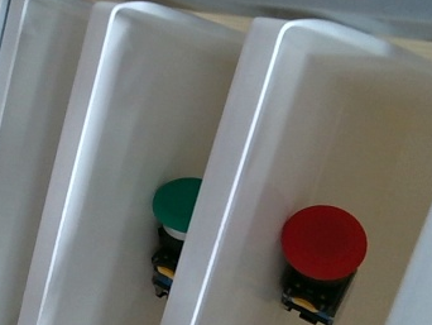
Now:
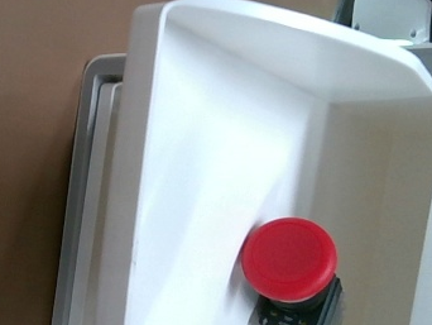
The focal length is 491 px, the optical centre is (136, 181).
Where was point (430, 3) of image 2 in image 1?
out of view
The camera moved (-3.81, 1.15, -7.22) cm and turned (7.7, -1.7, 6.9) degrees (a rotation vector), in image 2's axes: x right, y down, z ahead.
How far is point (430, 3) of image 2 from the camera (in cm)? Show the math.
Same point in image 1: out of view, so can't triangulate
Estimated depth ~ 67.3 cm
